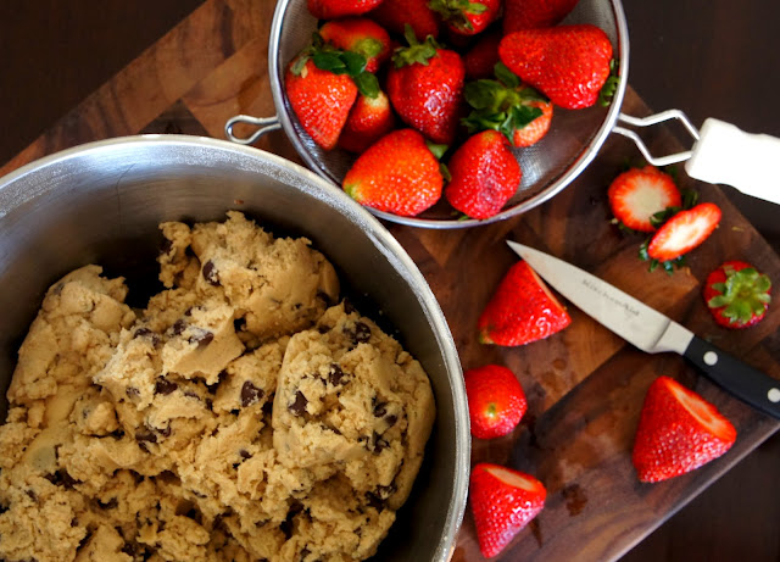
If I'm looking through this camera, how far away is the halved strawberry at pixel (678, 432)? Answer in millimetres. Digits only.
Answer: 479
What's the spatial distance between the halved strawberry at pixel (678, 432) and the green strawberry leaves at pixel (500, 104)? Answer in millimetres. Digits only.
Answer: 155
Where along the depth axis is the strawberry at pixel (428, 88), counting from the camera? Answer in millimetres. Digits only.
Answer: 463
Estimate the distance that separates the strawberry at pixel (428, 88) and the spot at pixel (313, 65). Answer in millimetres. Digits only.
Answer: 47
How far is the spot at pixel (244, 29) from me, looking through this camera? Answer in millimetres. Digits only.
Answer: 497
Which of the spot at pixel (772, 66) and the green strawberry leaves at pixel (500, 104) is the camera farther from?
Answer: spot at pixel (772, 66)
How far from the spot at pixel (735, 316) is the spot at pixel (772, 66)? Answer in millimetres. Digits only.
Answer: 140
